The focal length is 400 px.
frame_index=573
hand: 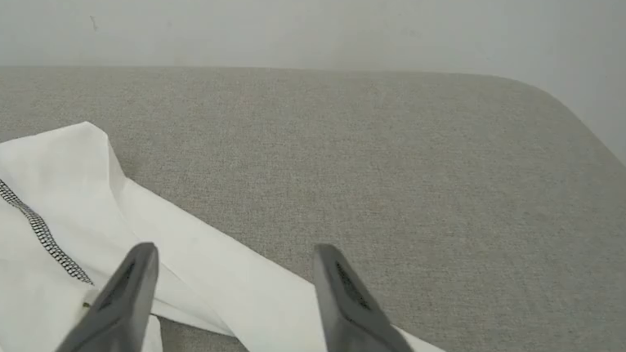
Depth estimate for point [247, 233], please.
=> 0.259 m
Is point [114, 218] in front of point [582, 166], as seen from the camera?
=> Yes
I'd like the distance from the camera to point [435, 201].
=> 0.312 m
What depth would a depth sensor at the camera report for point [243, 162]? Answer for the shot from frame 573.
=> 0.311 m
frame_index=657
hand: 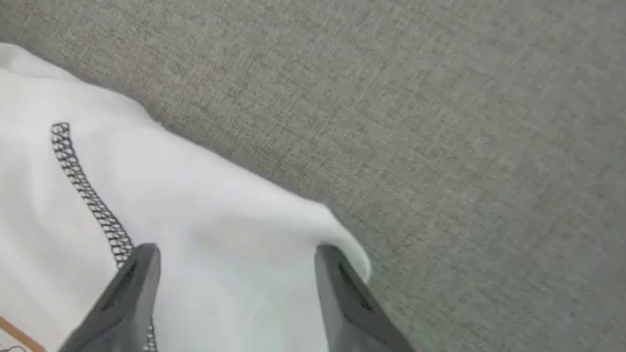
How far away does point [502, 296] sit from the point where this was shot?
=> 0.143 m
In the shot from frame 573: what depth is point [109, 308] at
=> 0.078 m
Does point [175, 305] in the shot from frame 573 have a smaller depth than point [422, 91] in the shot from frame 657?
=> No
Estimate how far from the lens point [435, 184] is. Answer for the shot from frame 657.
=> 0.145 m
